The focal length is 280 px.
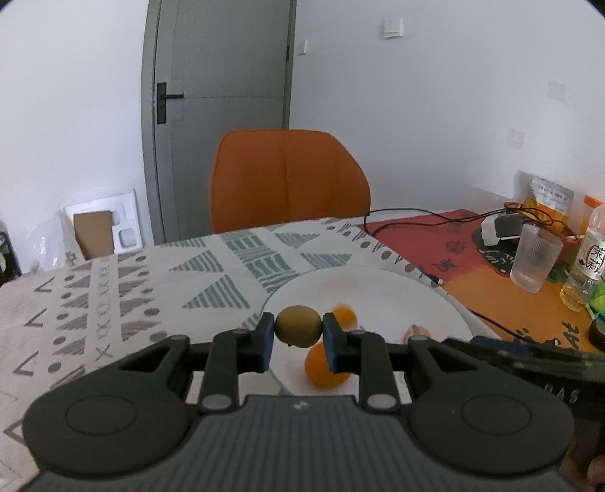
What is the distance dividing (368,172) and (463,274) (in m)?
0.835

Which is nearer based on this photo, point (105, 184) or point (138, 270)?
point (138, 270)

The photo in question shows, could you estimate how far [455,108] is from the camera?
2.359 ft

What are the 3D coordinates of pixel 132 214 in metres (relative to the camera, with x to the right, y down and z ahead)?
(-0.962, -0.219, 1.397)

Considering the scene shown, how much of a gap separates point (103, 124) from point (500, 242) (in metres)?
1.761

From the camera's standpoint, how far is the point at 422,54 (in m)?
0.746

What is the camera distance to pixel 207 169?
153.5 cm

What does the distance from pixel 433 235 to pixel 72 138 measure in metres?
1.687

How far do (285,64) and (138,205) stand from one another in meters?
1.222

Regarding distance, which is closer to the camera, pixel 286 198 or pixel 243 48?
pixel 286 198

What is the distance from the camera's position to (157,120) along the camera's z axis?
1261 mm

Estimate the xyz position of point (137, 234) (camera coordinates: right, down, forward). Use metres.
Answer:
(-0.954, -0.111, 1.449)

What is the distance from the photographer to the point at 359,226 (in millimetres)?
561

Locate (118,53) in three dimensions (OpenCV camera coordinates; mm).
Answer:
(-963, -1052, 966)

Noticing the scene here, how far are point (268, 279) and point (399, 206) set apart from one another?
2.764 feet

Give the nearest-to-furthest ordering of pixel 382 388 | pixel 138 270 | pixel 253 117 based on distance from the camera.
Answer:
pixel 382 388
pixel 138 270
pixel 253 117

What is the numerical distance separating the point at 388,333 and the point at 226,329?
170 mm

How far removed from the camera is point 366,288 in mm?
321

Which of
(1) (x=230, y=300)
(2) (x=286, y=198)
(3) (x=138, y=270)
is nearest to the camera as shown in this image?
(1) (x=230, y=300)

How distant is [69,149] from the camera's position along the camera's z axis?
105.9 cm

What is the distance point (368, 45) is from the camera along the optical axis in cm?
93.7

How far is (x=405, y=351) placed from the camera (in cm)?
9.5

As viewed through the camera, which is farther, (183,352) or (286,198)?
(286,198)
